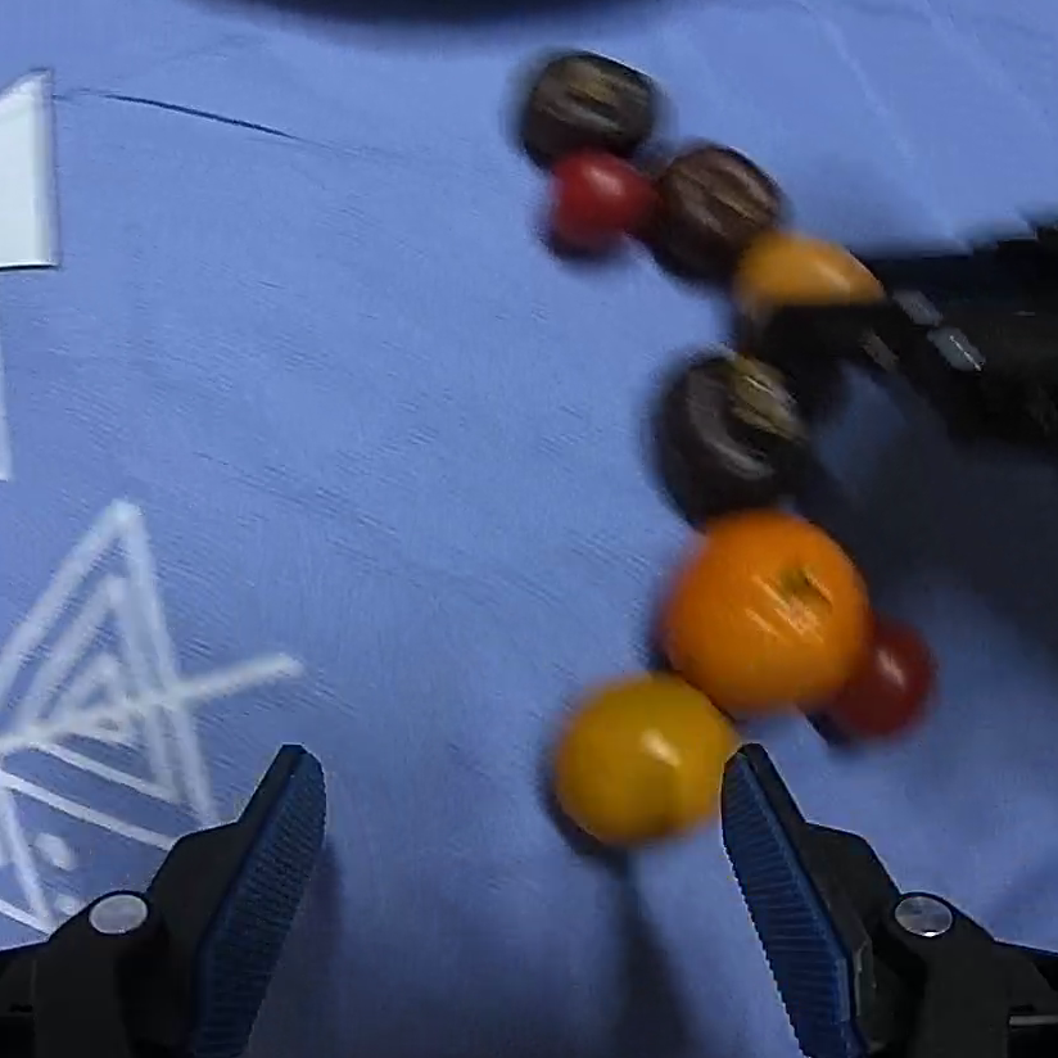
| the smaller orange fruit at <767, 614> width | 4 centimeters. |
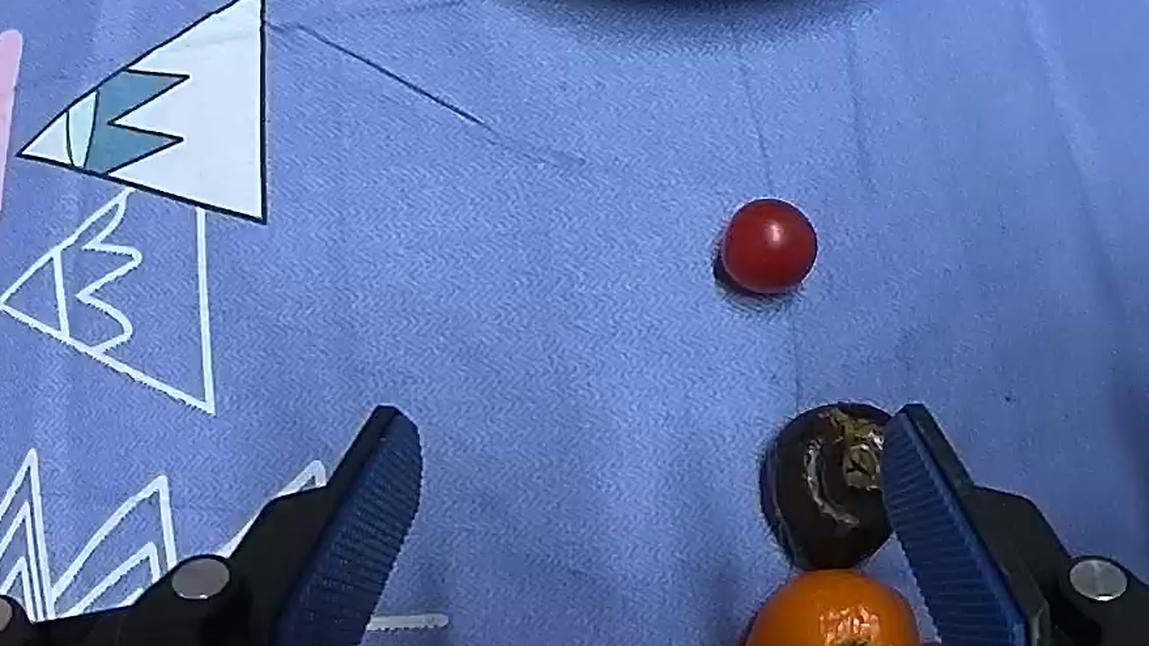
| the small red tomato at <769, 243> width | 3 centimeters. |
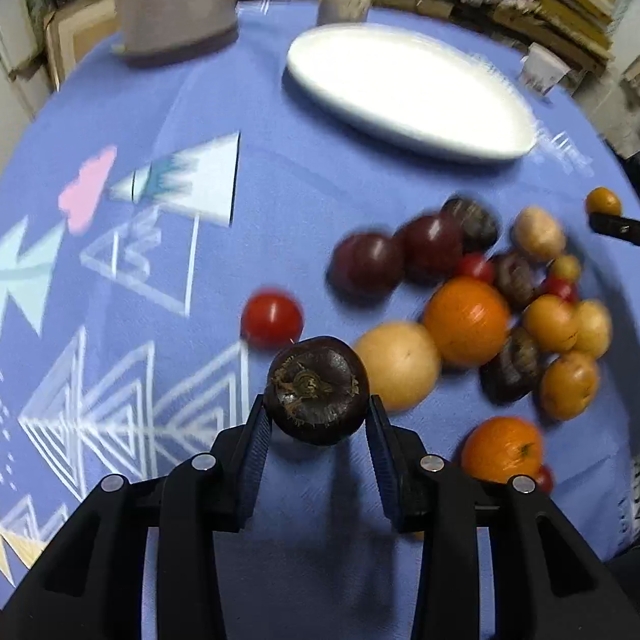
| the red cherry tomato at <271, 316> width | 3 centimeters. |
